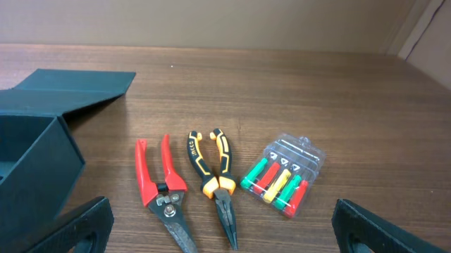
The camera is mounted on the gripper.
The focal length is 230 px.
If someone wants the gripper to back off from the lid, which way, right or left, should they move it in the camera's view?
right
To centre the lid in a zoomed-in view, which direction should the view window pan, right or left?
left
